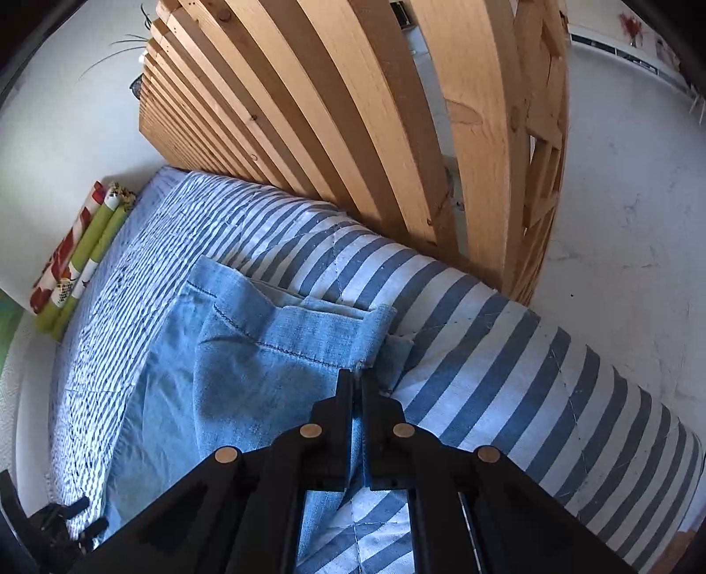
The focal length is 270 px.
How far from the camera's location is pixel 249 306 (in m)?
0.154

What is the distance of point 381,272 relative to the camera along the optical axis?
145 mm

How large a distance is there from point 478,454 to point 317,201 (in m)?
0.210

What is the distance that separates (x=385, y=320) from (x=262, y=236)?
15.1 centimetres

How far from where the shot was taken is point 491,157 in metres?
0.079

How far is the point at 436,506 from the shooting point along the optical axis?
0.149ft

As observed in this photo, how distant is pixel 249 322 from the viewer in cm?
15.1

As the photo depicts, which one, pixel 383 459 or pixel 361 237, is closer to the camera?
pixel 383 459

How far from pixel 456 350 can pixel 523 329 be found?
3.1 centimetres

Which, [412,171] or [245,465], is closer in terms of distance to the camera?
[245,465]

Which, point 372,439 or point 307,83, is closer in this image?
point 372,439

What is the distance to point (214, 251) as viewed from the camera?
25.3 centimetres

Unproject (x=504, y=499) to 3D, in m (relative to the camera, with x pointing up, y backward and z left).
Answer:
(-0.046, -0.044, -0.035)

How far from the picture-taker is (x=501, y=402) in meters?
0.091

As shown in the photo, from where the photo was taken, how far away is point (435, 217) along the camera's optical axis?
14.2 centimetres

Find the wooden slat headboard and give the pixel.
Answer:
[353, 110]

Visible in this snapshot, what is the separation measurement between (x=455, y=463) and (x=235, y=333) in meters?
0.133

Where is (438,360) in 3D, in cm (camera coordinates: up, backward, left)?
(-2.5, -11.1, -3.6)
